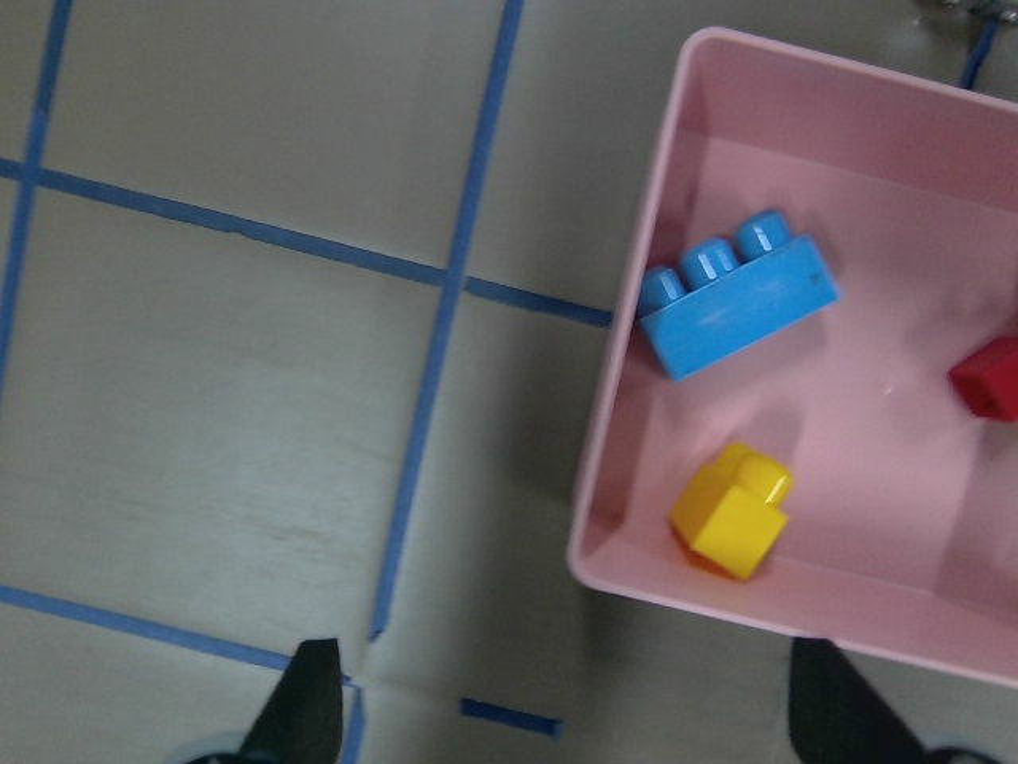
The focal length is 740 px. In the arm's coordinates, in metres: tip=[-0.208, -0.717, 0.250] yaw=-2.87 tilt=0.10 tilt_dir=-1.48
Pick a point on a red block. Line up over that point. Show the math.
Red block: pixel (983, 378)
Where the gripper would land: (531, 477)
Offset right in the picture ≈ 0.238 m
Offset up in the picture ≈ 0.051 m
Picture right, in the arm's axes = (cos(yaw), sin(yaw)) = (cos(-2.87), sin(-2.87)) = (-0.963, -0.268)
Picture up, in the arm's axes = (-sin(yaw), cos(yaw)) = (0.268, -0.963)
Move = offset right × picture right + offset up × picture up = 0.238 × (-0.963, -0.268) + 0.051 × (0.268, -0.963) = (-0.216, -0.113) m
New position = tip + move = (-0.208, -0.717) + (-0.216, -0.113) = (-0.424, -0.830) m
Distance to move = √((-0.216)² + (-0.113)²) = 0.244 m
Lined up already (within 0.02 m)? 0.244 ≥ 0.02, so no
